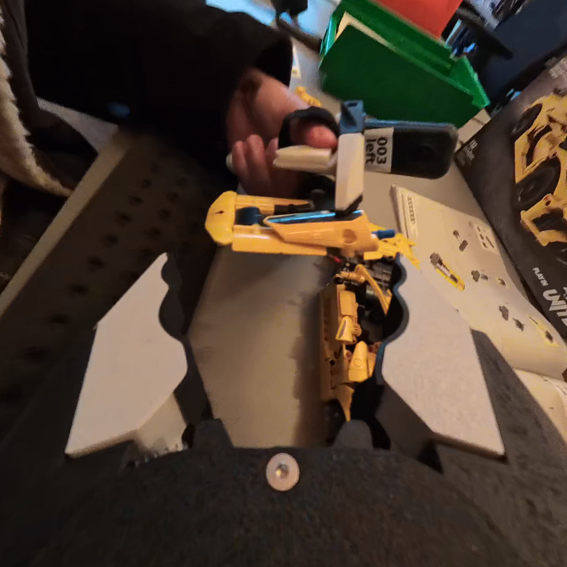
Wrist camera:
Question: Tell me the distance from the camera to the sub-assembly located at [289, 234]. Answer in m. Roughly is fine. Format: JSON
Answer: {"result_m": 0.14}

Question: Which object lies further away from the lens, the green bin located at [394, 79] or the open instruction booklet located at [477, 270]? Format: JSON
Answer: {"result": "green bin"}

Question: Depth of the dark set box located at [566, 198] minus depth of the point at [109, 69]? Answer in m. Roughly is fine. Format: JSON
Answer: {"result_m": 0.14}

Question: At what distance from the camera does the point at [74, 399] appear? Answer in m. Roughly is fine. Format: JSON
Answer: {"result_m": 0.07}

Question: Give me the depth of the point at [550, 99]. Answer in m. Roughly is fine. Format: JSON
Answer: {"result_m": 0.42}

Question: Tell me if the point at [19, 356] is nearer to the camera than 0.37 meters. Format: JSON
Answer: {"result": true}

